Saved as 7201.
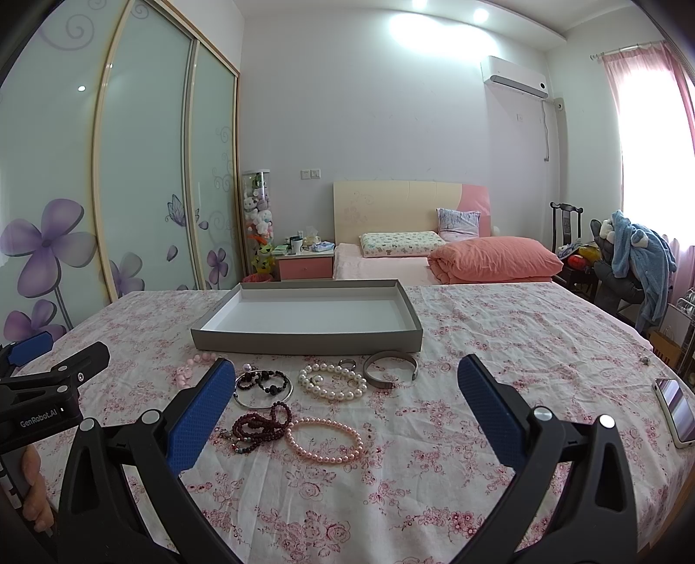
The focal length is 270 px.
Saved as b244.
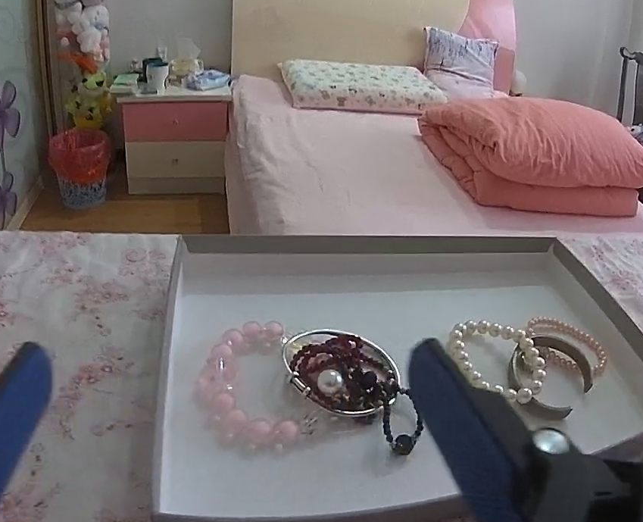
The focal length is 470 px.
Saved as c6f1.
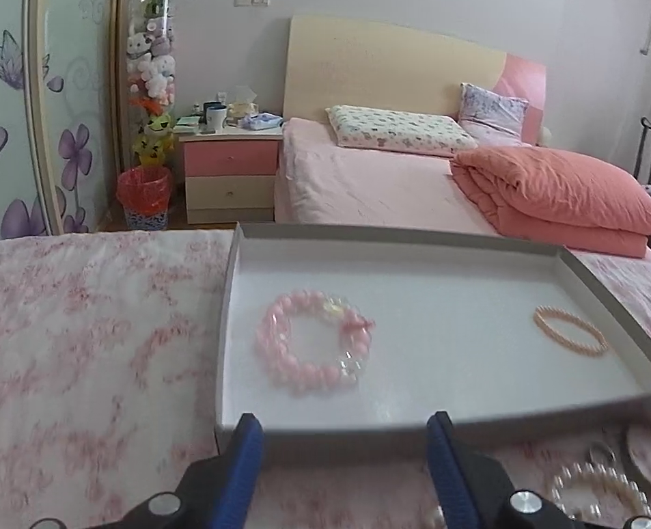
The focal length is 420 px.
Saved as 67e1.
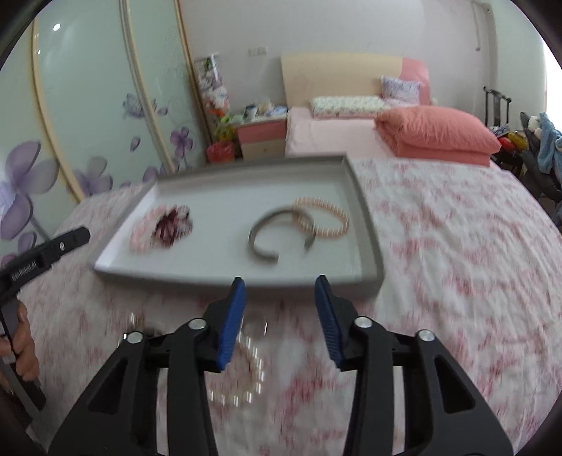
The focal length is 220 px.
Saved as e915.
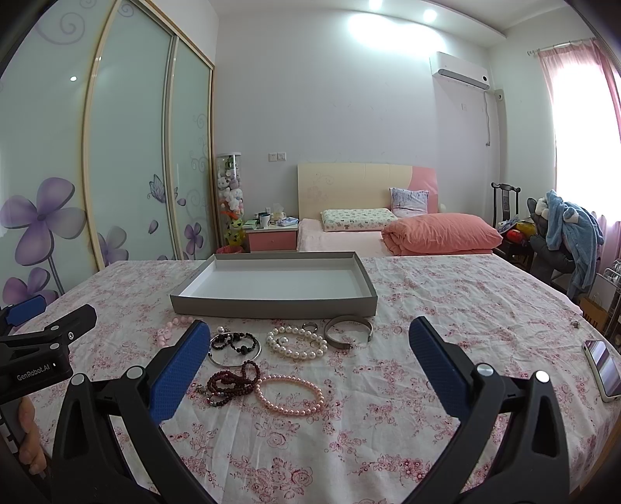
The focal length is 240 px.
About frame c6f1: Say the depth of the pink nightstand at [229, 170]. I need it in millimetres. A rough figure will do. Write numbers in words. one thousand eight hundred seventy-nine millimetres
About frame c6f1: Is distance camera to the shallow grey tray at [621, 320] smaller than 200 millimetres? no
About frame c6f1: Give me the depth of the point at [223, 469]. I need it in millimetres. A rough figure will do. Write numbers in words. eighty-five millimetres
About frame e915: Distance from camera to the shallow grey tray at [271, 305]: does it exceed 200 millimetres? yes
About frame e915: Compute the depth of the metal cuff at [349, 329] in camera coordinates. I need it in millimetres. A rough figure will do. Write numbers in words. three hundred sixteen millimetres
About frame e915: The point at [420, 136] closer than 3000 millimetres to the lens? yes
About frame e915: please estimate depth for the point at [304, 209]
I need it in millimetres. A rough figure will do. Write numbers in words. two thousand three hundred thirty millimetres
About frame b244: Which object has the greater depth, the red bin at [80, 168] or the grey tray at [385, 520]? the red bin
